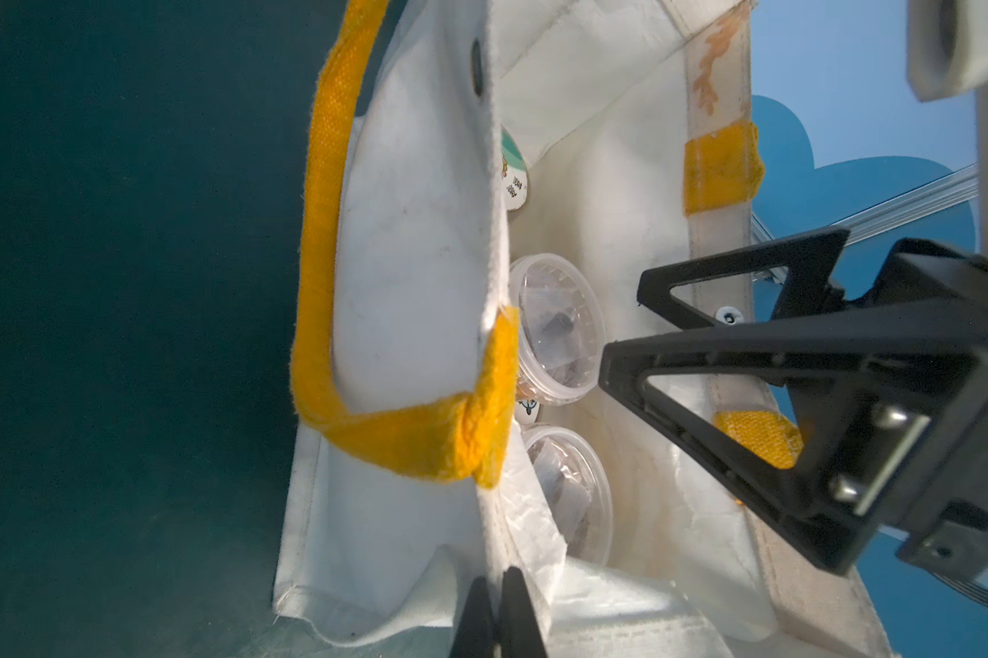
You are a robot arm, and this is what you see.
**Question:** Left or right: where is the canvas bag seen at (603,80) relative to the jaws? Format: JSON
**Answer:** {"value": "right"}

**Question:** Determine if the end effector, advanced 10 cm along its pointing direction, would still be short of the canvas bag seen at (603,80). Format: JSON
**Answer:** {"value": true}

